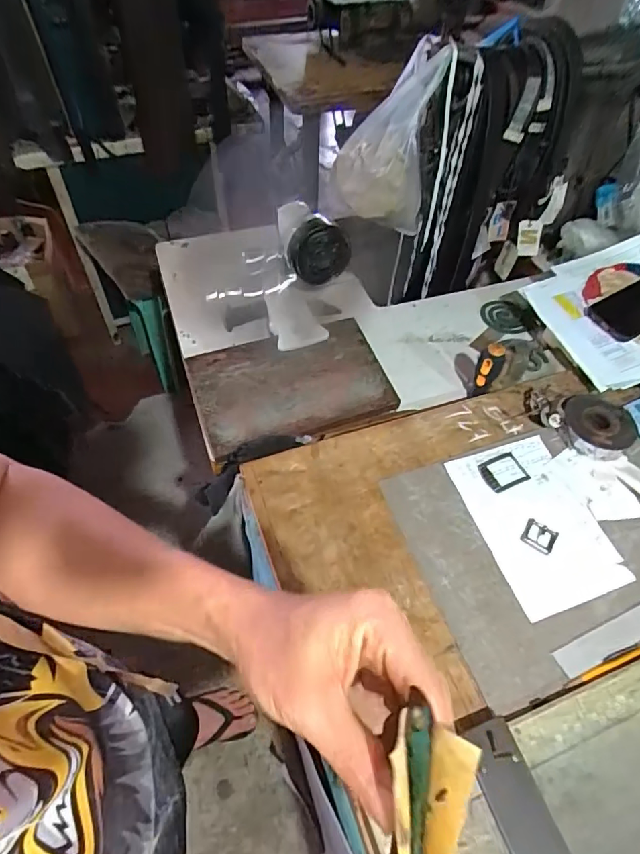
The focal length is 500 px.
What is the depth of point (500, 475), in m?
0.666
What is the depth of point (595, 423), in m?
0.696
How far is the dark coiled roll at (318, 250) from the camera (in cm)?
60.3
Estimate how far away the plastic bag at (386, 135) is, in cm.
86.7
